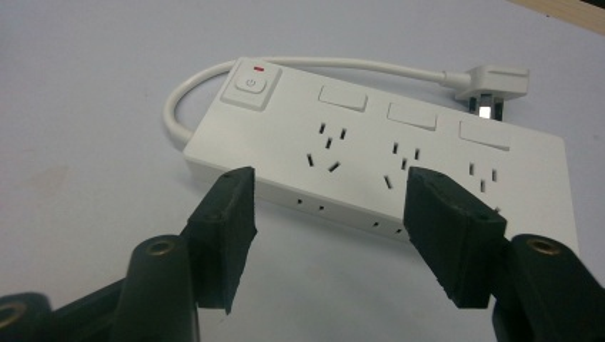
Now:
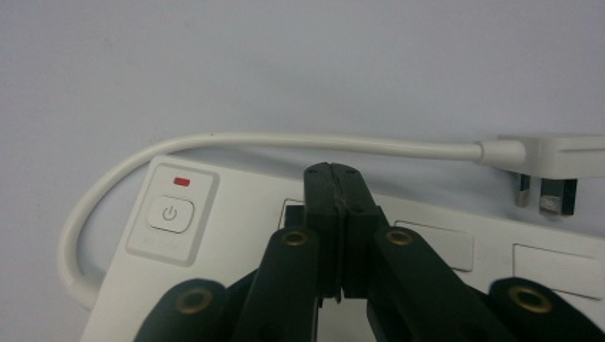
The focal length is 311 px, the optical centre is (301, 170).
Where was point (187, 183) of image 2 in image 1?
[262, 69]
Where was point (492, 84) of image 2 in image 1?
[457, 58]
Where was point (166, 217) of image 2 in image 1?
[248, 84]
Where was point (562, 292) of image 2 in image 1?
[486, 146]
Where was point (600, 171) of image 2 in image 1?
[511, 88]
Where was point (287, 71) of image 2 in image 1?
[322, 35]
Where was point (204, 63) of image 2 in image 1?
[266, 24]
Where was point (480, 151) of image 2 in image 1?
[443, 76]
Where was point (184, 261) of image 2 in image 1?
[259, 107]
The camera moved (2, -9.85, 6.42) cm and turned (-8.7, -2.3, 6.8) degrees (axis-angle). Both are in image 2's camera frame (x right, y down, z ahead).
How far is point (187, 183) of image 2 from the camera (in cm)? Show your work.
Same point in image 1: (262, 69)
Lens distortion: small
Without the rotation = (262, 69) rotated by (8.7, 2.3, -6.8) degrees = (257, 20)
Shift in y = 20 − 183 = -163 px
Pixels from centre = 20 − 170 = -150 px
Depth = (focal length × move down − pixels from centre × move ahead) ÷ shift = (311 × (-9.85) − (-150) × 6.42) ÷ (-163) = (-3063.35 − (-963)) ÷ (-163) = -2100.35 ÷ (-163) = 12.9 cm
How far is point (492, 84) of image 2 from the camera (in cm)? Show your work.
Same point in image 1: (457, 58)
Lens distortion: small
Without the rotation = (457, 58) rotated by (8.7, 2.3, -6.8) degrees = (467, -23)
Shift in y = -23 − 84 = -107 px
Pixels from centre = -23 − 170 = -193 px
Depth = (focal length × move down − pixels from centre × move ahead) ÷ shift = (311 × (-9.85) − (-193) × 6.42) ÷ (-107) = (-3063.35 − (-1239.06)) ÷ (-107) = -1824.29 ÷ (-107) = 17.0 cm
